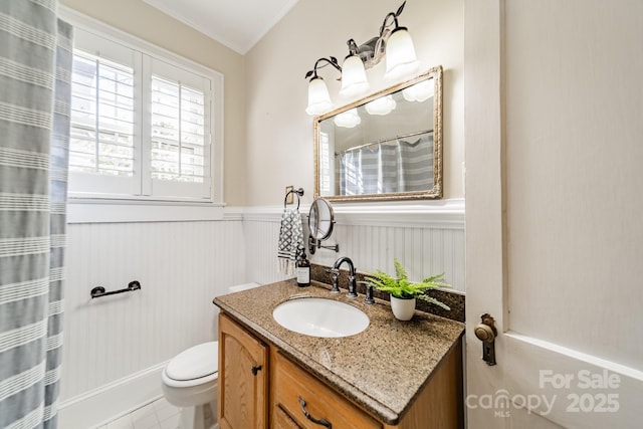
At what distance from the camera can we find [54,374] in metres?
0.66

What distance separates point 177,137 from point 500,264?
2.01m

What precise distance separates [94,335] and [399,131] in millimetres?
2038

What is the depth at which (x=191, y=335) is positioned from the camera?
1.80 metres

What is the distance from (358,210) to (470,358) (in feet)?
2.37

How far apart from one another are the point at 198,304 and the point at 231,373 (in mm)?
993

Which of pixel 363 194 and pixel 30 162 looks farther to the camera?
pixel 363 194

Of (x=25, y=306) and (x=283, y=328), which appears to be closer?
(x=25, y=306)

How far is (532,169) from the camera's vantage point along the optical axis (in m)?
0.58

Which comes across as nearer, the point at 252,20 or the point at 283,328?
the point at 283,328

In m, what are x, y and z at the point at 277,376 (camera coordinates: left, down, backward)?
(0.14, 0.53, -0.78)

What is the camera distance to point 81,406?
1.33 metres

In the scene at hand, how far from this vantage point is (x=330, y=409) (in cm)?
60

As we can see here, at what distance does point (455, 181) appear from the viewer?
91cm

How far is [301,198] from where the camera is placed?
1539 mm

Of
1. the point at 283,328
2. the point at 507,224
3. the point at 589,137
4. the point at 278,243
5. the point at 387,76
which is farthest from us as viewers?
the point at 278,243

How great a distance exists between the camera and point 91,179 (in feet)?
4.58

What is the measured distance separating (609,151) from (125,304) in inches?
87.9

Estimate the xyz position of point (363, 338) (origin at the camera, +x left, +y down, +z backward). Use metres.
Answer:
(-0.14, 0.40, -0.77)

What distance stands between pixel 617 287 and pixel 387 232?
694mm

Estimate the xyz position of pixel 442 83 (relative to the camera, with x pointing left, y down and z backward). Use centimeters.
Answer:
(-48, -51, -93)

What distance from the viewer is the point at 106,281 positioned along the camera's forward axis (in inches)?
57.0

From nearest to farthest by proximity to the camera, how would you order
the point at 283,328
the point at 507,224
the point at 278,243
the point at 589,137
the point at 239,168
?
the point at 589,137 → the point at 507,224 → the point at 283,328 → the point at 278,243 → the point at 239,168
